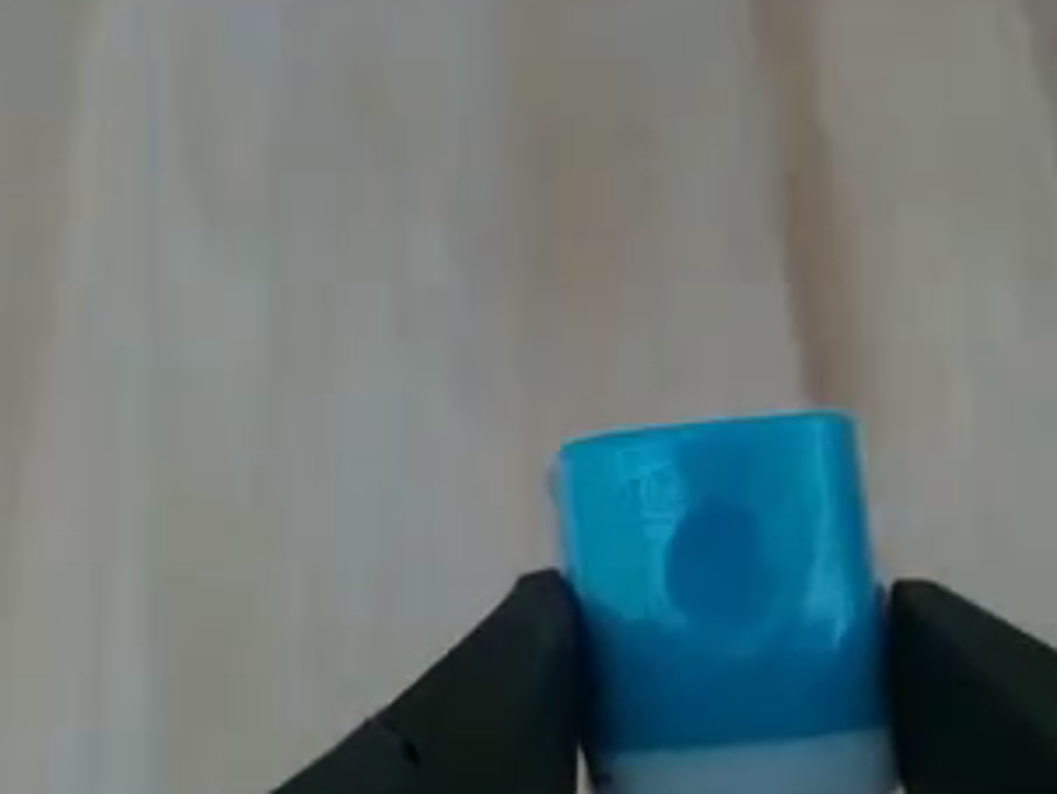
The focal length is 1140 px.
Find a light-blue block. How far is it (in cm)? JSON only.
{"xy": [715, 603], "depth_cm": 8.9}
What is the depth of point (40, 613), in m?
0.190
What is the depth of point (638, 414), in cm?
18.3
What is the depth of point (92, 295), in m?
0.210
